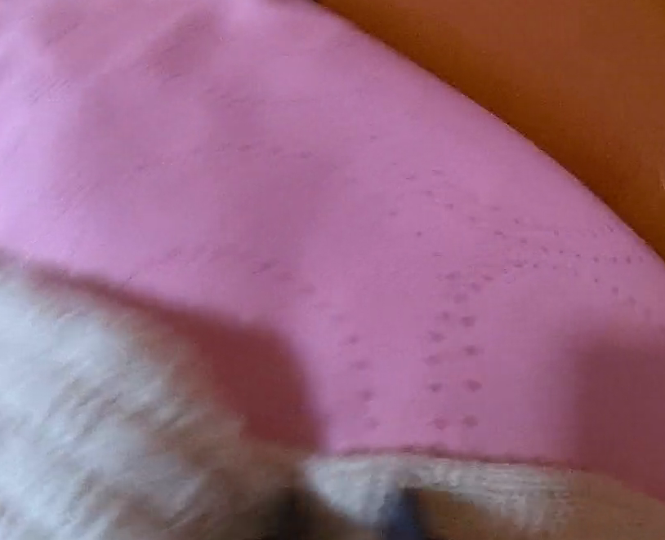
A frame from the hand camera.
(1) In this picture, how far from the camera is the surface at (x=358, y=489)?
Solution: 9.9 cm.
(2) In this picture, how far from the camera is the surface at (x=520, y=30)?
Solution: 16.7 cm.
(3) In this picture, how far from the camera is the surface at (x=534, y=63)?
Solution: 17.1 cm.
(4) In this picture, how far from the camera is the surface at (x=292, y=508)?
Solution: 9.7 cm.
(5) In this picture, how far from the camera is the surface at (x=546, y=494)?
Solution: 9.1 cm.
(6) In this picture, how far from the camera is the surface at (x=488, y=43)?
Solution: 18.4 cm.
